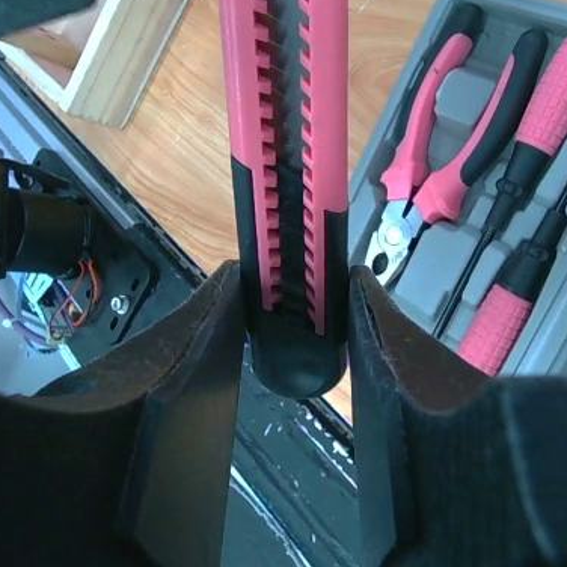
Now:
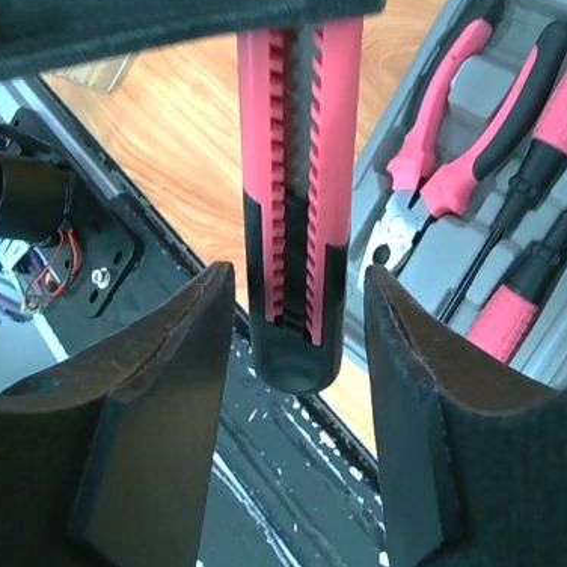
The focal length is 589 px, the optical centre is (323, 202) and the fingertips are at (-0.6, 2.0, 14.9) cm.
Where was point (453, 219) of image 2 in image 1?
[446, 224]
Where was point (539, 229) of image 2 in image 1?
[527, 228]
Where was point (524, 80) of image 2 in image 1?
[503, 87]
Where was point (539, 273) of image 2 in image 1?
[529, 270]
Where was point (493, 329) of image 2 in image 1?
[489, 327]
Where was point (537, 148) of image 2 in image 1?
[520, 150]
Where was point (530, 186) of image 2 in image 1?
[515, 187]
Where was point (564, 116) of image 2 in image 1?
[543, 118]
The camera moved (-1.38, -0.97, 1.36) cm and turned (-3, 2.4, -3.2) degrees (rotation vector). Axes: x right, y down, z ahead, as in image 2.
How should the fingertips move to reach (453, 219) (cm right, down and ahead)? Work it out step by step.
In image 1: (446, 224)
Lens distortion: small
Without the rotation = (446, 224) rotated by (3, -2.4, 3.2) degrees = (420, 199)
Disparity in x = 420 - 453 = -33 px
Pixels from centre = 420 - 323 = 97 px
Depth = (focal length * move right - pixels from centre * move ahead) / disparity = (589 * (-1.38) - 97 * 1.36) / (-33) = (-812.82 - 131.92) / (-33) = -944.74 / (-33) = 28.6 cm
Right of the camera = (x - centre x) * depth / focal length = (453 - 323) * 28.6 / 589 = 6.3 cm
Down from the camera = (y - centre y) * depth / focal length = (219 - 202) * 28.6 / 589 = 0.8 cm
Offset = (right, down, depth) - fingertips = (6.3, 0.8, 28.6) - (-0.6, 2.0, 14.9) = (6.9, -1.2, 13.7) cm
Between the fingers? no
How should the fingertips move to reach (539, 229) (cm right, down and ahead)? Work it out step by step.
In image 1: (527, 228)
Lens distortion: small
Without the rotation = (527, 228) rotated by (3, -2.4, 3.2) degrees = (499, 208)
Disparity in x = 499 - 539 = -40 px
Pixels from centre = 499 - 323 = 176 px
Depth = (focal length * move right - pixels from centre * move ahead) / disparity = (589 * (-1.38) - 176 * 1.36) / (-40) = (-812.82 - 239.36) / (-40) = -1052.18 / (-40) = 26.3 cm
Right of the camera = (x - centre x) * depth / focal length = (539 - 323) * 26.3 / 589 = 9.6 cm
Down from the camera = (y - centre y) * depth / focal length = (229 - 202) * 26.3 / 589 = 1.2 cm
Offset = (right, down, depth) - fingertips = (9.6, 1.2, 26.3) - (-0.6, 2.0, 14.9) = (10.2, -0.8, 11.4) cm
Between the fingers? no
